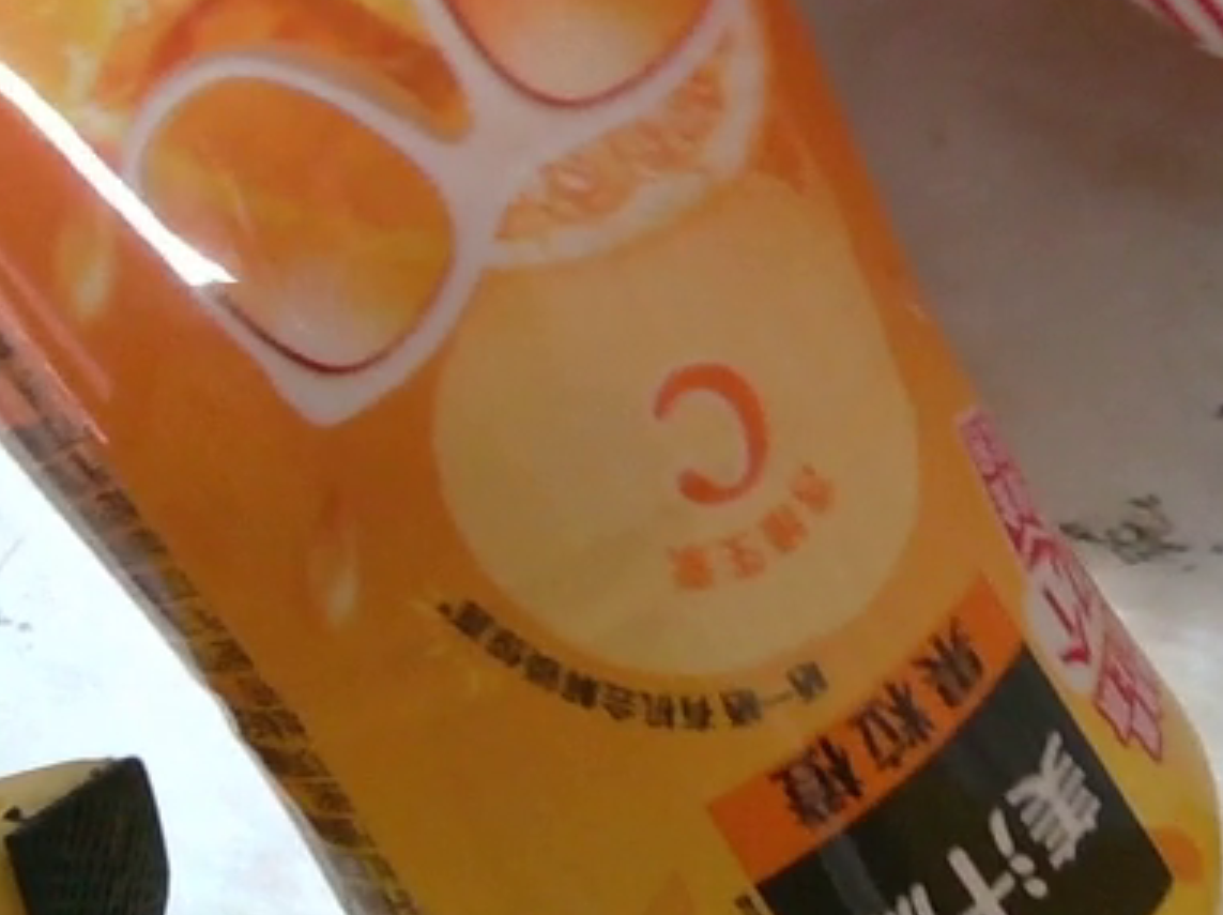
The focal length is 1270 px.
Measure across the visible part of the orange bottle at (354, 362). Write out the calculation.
Physical size ≈ 4.5 cm
Opposite edges: (68, 510), (834, 117)
Size in pixels = √((834 - 68)² + (510 - 117)²) = 861 px
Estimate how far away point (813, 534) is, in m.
0.064
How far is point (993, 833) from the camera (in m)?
0.069
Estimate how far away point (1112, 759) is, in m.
0.074
